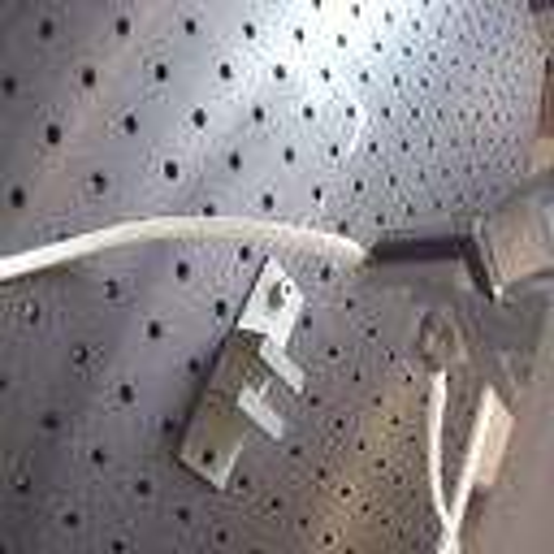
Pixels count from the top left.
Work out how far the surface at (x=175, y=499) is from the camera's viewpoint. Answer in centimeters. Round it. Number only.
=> 20
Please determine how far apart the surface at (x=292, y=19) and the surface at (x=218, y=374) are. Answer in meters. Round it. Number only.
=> 0.15
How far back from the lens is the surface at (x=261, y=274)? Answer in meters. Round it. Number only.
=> 0.23
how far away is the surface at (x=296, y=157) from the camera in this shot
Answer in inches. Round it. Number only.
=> 10
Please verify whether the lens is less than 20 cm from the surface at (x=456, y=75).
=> No
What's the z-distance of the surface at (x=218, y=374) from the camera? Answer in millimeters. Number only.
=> 212
